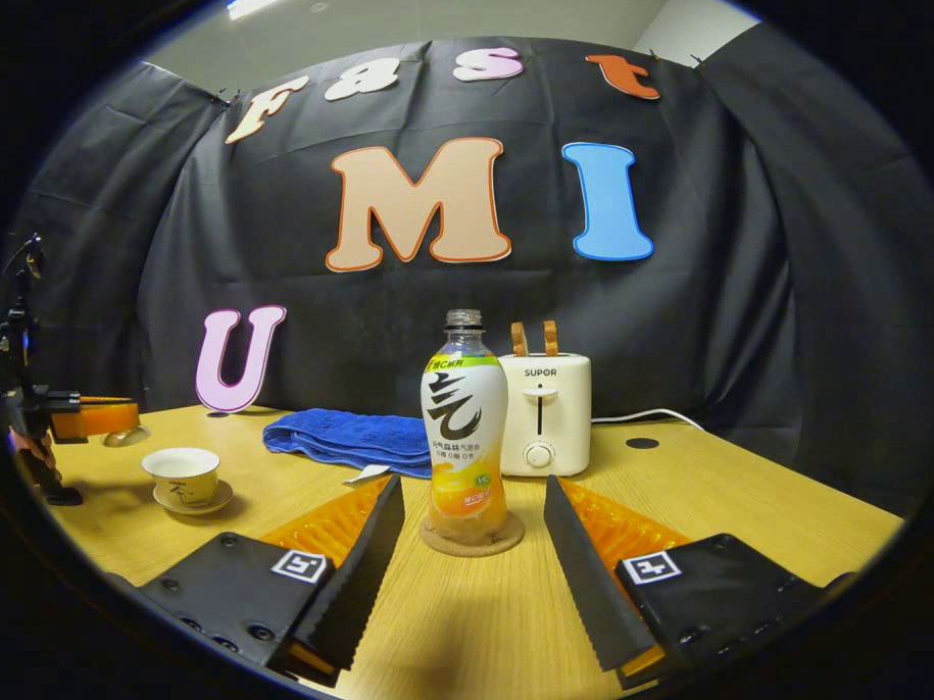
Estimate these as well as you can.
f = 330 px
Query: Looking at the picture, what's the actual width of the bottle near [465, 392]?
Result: 55 millimeters.
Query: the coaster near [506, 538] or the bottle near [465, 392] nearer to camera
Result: The bottle.
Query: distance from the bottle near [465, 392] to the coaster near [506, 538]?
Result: 168 millimeters.
